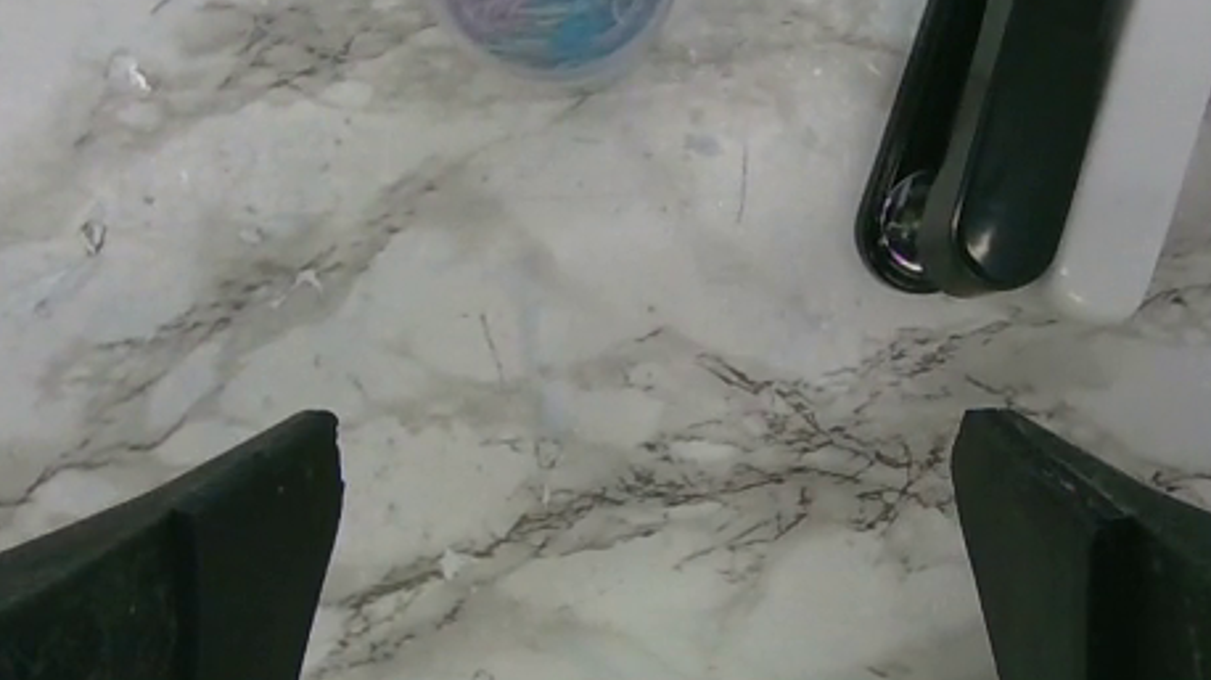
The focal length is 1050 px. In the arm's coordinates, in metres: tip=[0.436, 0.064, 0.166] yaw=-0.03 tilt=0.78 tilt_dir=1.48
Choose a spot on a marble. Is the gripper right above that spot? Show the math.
Marble: at (189, 189)
Going straight down, the gripper lands at: (626, 310)
Offset right in the picture ≈ -0.118 m
Offset up in the picture ≈ 0.034 m
Picture right, in the arm's axes = (cos(yaw), sin(yaw)) = (cos(-0.03), sin(-0.03)) = (1.000, -0.030)
Picture up, in the arm's axes = (-sin(yaw), cos(yaw)) = (0.030, 1.000)
Move = offset right × picture right + offset up × picture up = -0.118 × (1.000, -0.030) + 0.034 × (0.030, 1.000) = (-0.117, 0.038) m
Target = tip + move = (0.436, 0.064) + (-0.117, 0.038) = (0.319, 0.102) m
Length of the move = √((-0.117)² + 0.038²) = 0.123 m
Lined up (within 0.02 m)? 0.123 ≥ 0.02, so no
